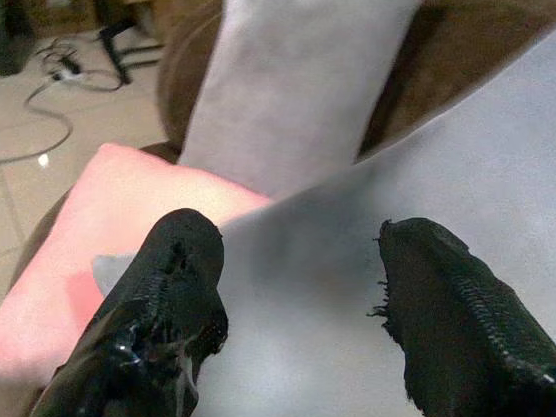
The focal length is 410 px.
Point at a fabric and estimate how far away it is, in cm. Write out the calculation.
Location: (312, 30)
Opposite edges: (216, 43), (383, 84)
Size in pixels = √((383 − 216)² + (84 − 43)²) = 172 px
Physical size ≈ 21.7 cm
Distance = focal length × physical size ÷ size in pixels = 410 × 21.7 ÷ 172 = 51.7 cm
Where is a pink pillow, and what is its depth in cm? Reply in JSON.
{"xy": [127, 187], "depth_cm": 45.5}
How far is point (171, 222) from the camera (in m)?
0.088
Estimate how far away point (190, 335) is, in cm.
7.1
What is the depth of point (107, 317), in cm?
6.3
